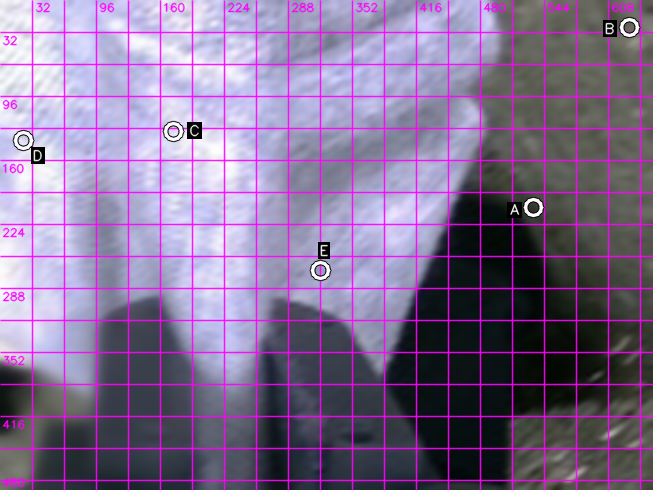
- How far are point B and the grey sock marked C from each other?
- 4.7 inches
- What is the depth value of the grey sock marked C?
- 3.5 inches
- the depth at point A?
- 10.5 inches
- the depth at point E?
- 4.6 inches
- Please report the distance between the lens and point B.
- 7.2 inches
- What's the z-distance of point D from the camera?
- 4.0 inches
